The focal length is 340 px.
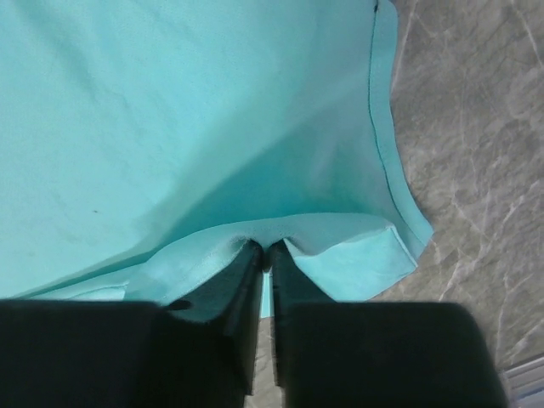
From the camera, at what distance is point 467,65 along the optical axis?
213mm

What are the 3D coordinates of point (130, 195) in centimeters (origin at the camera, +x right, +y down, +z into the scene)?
(-10.4, -0.5, 23.3)

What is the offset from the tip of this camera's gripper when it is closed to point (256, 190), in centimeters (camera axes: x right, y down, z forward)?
(-1.1, -2.7, 9.2)

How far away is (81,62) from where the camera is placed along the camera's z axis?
18.9 centimetres

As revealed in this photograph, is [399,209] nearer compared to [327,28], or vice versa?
[327,28]

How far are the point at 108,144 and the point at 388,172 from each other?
19.3 centimetres

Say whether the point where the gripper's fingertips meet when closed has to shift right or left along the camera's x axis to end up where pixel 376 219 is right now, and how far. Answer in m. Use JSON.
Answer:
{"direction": "right", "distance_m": 0.075}

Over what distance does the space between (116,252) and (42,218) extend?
0.180 ft

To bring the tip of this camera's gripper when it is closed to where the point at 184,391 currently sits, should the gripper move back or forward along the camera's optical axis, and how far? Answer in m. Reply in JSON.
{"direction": "back", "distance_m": 0.109}

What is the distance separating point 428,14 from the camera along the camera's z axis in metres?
0.20

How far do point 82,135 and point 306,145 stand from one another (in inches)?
5.69

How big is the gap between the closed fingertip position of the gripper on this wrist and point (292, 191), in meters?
0.10

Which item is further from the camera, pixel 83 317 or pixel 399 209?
pixel 399 209

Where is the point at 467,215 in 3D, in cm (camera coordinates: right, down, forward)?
(15.5, 1.1, 27.4)

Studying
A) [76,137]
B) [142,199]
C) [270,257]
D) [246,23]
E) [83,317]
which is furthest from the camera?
[142,199]

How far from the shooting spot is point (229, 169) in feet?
0.76

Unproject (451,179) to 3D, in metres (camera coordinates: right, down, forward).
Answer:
(0.133, -0.017, 0.255)

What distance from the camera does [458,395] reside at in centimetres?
2.8

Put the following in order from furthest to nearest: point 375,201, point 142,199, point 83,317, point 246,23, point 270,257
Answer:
1. point 375,201
2. point 142,199
3. point 246,23
4. point 270,257
5. point 83,317

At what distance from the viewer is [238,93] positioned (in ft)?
0.68

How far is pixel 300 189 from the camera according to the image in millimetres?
244

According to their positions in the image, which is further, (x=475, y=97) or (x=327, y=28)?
(x=475, y=97)

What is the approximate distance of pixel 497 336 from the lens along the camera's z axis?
1.187ft

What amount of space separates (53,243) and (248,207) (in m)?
0.15

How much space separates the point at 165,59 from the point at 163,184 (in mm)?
81

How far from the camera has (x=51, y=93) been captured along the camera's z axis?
7.70 inches

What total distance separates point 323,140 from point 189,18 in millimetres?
109
